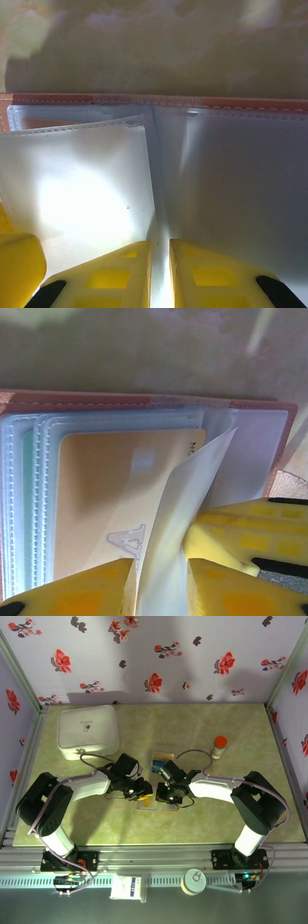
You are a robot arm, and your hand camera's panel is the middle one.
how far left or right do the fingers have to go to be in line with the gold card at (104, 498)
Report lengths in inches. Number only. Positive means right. -0.7
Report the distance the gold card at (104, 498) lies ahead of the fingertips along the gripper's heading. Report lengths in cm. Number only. 0.7
